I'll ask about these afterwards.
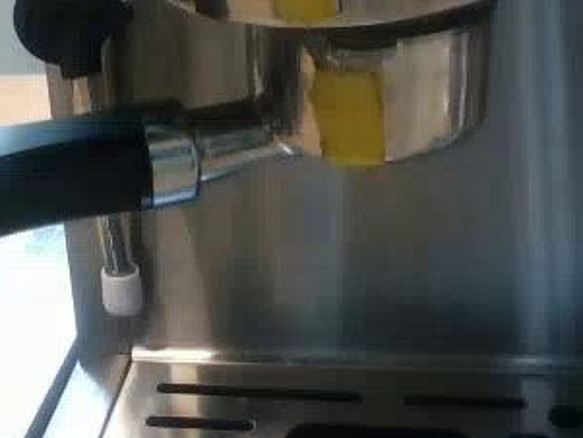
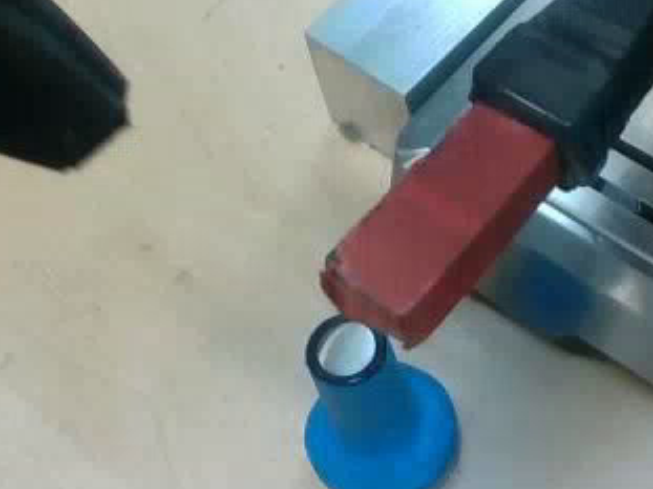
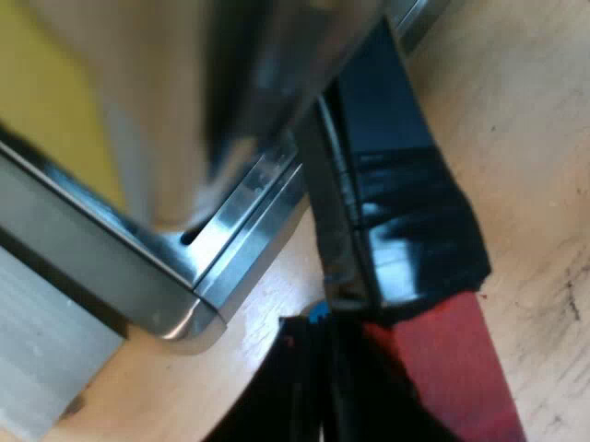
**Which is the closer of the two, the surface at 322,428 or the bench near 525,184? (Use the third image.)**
Measured from the camera, the closer of the surface at 322,428 and the bench near 525,184 is the surface at 322,428.

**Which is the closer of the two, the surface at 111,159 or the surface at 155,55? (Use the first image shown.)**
Of the two, the surface at 111,159 and the surface at 155,55, the one nearest the camera is the surface at 111,159.

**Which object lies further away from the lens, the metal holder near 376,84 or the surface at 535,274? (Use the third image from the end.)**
Between the metal holder near 376,84 and the surface at 535,274, the object deeper in the scene is the surface at 535,274.

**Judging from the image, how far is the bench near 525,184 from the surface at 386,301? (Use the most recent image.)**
The bench near 525,184 and the surface at 386,301 sit about 27.7 cm from each other.

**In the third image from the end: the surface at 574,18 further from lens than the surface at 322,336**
no

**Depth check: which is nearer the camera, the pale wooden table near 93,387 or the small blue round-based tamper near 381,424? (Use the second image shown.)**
Weighing the pale wooden table near 93,387 against the small blue round-based tamper near 381,424 for camera distance, the nearer is the small blue round-based tamper.

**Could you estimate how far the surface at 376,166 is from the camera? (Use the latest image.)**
The distance between the lens and the surface at 376,166 is 11.1 cm.

